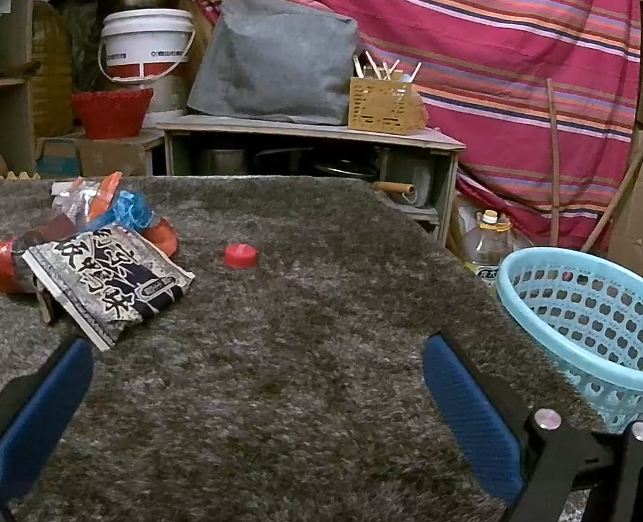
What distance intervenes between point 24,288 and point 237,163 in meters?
0.857

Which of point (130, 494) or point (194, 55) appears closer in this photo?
point (130, 494)

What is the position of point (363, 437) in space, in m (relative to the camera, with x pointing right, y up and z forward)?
(0.025, -0.093, 0.196)

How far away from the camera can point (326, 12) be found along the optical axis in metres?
0.892

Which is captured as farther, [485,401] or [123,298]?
[123,298]

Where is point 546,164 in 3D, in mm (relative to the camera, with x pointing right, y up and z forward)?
(875, 335, 1320)

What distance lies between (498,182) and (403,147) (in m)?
0.547

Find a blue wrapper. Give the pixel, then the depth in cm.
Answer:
(131, 207), 35.9 cm

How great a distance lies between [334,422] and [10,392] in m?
0.167

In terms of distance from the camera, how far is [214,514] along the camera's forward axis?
0.147 m

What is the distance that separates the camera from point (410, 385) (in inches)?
9.36

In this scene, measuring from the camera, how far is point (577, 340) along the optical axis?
44.3cm

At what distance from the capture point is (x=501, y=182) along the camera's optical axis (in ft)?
4.445

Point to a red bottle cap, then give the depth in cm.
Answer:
(240, 254), 36.8 cm

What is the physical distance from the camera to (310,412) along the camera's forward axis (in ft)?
0.690

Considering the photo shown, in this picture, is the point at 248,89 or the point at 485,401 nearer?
the point at 485,401

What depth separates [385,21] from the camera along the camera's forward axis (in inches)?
43.89

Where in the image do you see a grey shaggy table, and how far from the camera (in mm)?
[306,375], 239 mm

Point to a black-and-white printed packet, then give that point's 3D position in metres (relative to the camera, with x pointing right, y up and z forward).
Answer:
(109,285), at (-0.147, -0.020, 0.252)

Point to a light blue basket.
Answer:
(598, 330)

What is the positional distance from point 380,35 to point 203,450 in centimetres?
128.6

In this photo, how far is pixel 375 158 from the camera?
3.618 ft
